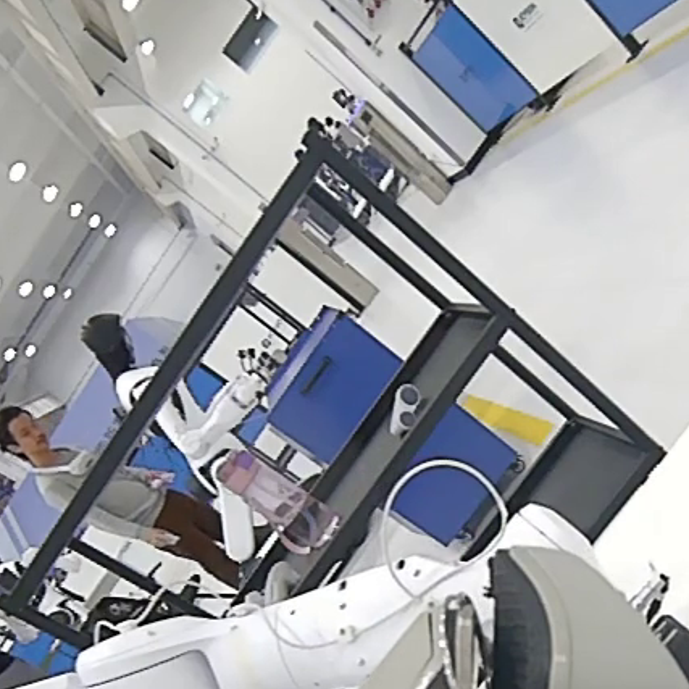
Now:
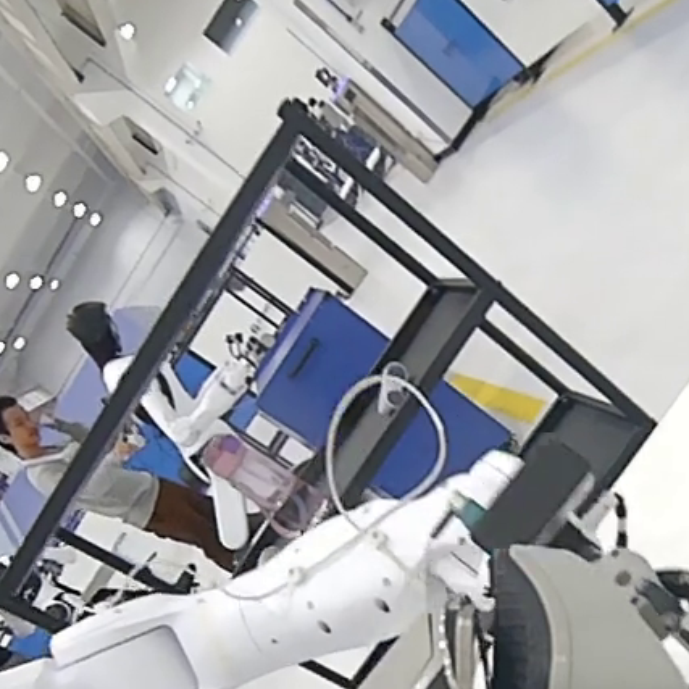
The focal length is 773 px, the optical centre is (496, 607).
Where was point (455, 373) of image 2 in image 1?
[466, 395]
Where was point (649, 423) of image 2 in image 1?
[657, 451]
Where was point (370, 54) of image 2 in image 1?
[387, 77]
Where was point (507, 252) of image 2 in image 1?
[517, 277]
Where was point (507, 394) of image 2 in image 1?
[515, 415]
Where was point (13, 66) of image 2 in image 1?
[35, 79]
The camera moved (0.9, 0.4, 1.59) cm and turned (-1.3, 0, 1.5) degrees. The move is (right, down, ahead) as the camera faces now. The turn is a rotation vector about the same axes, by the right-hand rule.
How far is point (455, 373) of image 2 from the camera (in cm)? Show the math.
In image 1: (466, 395)
Lens distortion: small
With the camera's turn undone = (466, 395) rotated by (1.3, 0, -1.5) degrees = (460, 377)
Shift in x = 460 - 455 = 5 px, too small to triangulate
Depth ≈ 364.9 cm
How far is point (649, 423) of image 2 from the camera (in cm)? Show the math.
In image 1: (657, 451)
Lens distortion: small
With the camera's turn undone = (657, 451) rotated by (1.3, 0, -1.5) degrees = (653, 428)
Shift in y = 428 - 423 = 5 px, too small to triangulate
Depth ≈ 130.7 cm
